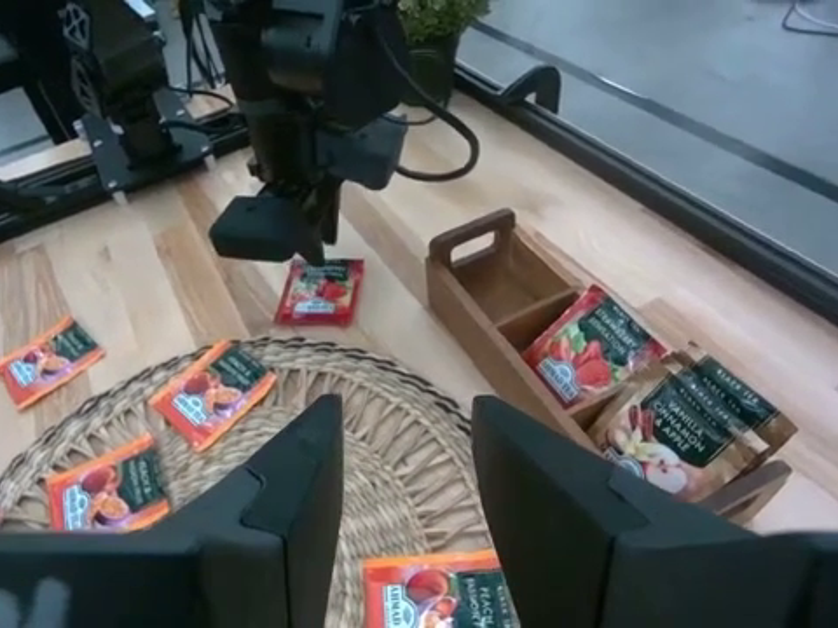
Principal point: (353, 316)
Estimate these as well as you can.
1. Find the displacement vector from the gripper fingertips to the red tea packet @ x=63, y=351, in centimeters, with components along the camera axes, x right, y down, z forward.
(-25.3, 1.0, 36.3)
